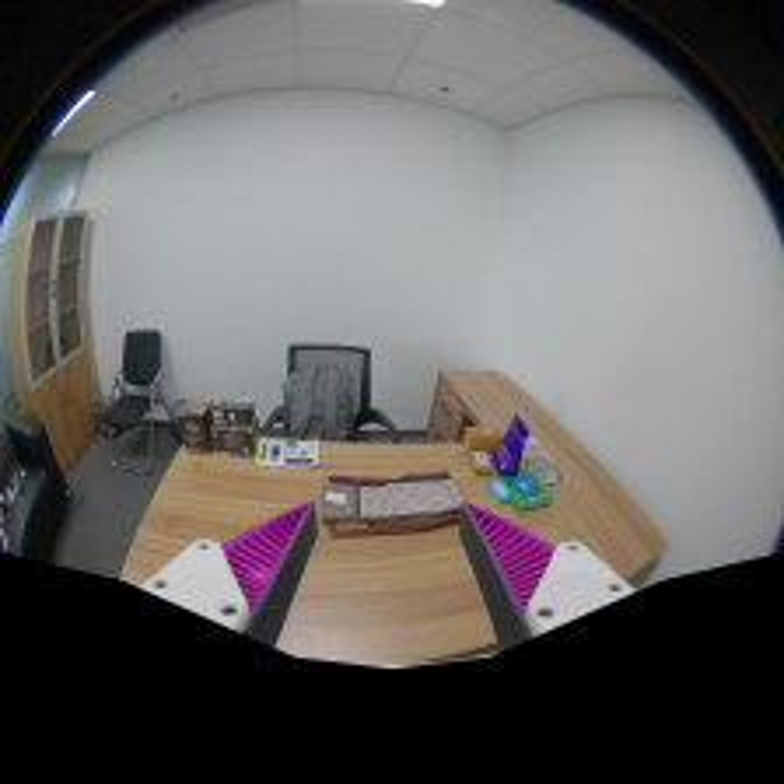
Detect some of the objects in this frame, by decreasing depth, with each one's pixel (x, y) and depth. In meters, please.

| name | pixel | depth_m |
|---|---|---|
| wooden cabinet | [449, 414] | 1.619 |
| black mesh office chair | [141, 358] | 1.562 |
| black mesh office chair | [355, 362] | 1.517 |
| gray backpack | [316, 400] | 1.347 |
| brown box | [477, 439] | 1.018 |
| brown box | [481, 460] | 0.964 |
| green packet | [526, 491] | 0.835 |
| brown box | [229, 439] | 0.810 |
| brown box | [225, 411] | 0.779 |
| brown folded cloth | [418, 502] | 0.772 |
| brown box | [194, 418] | 0.753 |

